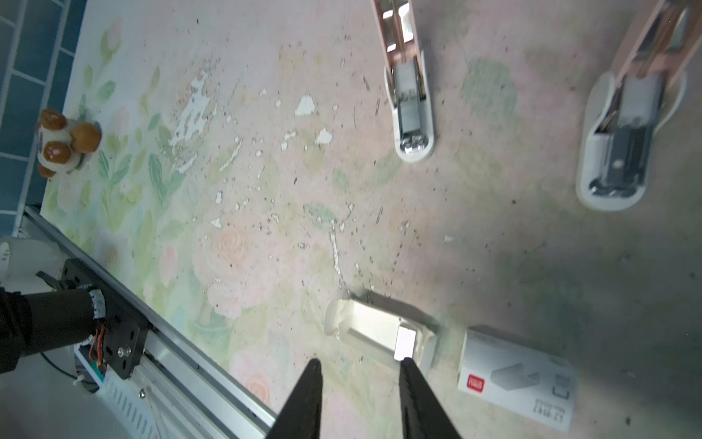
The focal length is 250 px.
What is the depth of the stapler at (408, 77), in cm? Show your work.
True size ≈ 2.8 cm
Edges: (384, 82), (426, 75)
Size in pixels = √((426 - 384)² + (82 - 75)²) = 43 px
Depth = focal length × true size / size in pixels = 250 × 2.8 / 43 = 16.3 cm
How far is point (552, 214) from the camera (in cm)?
14.9
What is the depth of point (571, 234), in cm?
14.5
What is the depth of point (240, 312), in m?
0.237
